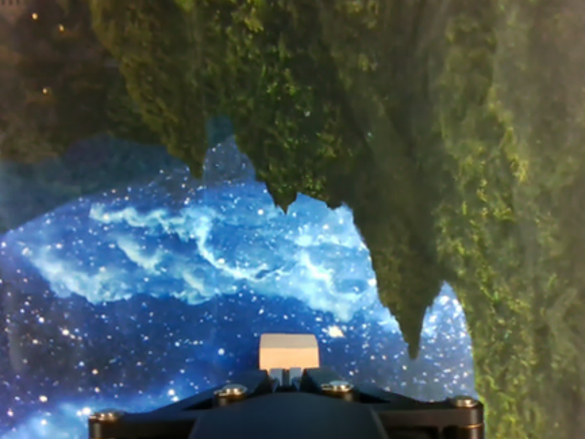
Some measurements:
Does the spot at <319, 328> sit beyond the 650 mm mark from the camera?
No
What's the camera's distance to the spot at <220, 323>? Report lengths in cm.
Roughly 33 cm
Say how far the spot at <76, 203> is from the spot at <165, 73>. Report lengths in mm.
Roughly 84 mm
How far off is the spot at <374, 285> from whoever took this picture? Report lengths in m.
Roughly 0.33 m
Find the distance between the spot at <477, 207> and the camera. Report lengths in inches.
Roughly 13 in
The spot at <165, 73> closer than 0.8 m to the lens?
Yes
